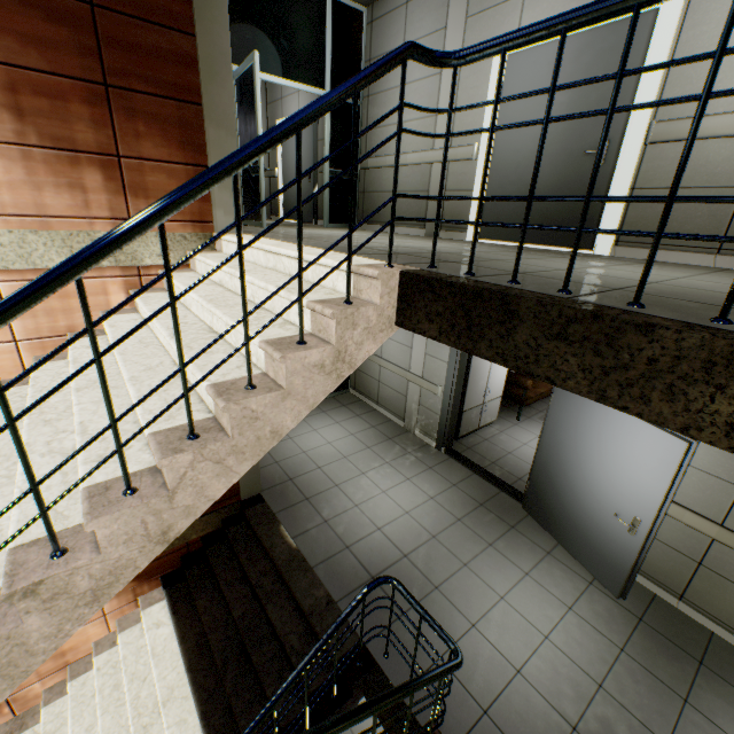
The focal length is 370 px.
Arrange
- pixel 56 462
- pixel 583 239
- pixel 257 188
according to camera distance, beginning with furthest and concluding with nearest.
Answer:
pixel 257 188 > pixel 583 239 > pixel 56 462

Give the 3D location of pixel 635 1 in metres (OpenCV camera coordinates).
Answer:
(0.86, -1.17, 1.18)

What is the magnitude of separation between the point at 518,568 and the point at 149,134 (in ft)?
19.3

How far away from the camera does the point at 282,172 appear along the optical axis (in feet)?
29.3

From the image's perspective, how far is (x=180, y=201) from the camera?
1287 millimetres

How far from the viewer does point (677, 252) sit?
135 inches

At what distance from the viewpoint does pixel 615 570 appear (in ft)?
13.1

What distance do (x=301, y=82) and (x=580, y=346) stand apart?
6.37 meters

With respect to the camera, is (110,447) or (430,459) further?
(430,459)

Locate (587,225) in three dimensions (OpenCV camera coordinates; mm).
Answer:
(2385, -1530, 3965)

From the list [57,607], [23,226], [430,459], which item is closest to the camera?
[57,607]

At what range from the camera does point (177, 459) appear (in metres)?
1.52

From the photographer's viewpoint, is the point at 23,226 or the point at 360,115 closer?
the point at 23,226

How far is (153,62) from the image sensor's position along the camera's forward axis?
10.1 feet

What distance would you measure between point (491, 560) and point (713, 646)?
2.14m

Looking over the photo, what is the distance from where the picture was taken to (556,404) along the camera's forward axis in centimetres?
451

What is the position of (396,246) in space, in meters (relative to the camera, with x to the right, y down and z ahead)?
(0.28, -1.16, 3.50)

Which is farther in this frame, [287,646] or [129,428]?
[287,646]

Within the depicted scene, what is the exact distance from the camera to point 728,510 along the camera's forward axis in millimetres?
3508

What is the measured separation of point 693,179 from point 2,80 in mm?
5545

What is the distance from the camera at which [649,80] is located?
3.34m

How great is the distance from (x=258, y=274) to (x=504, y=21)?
174 inches

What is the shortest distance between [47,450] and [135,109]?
2.85 metres
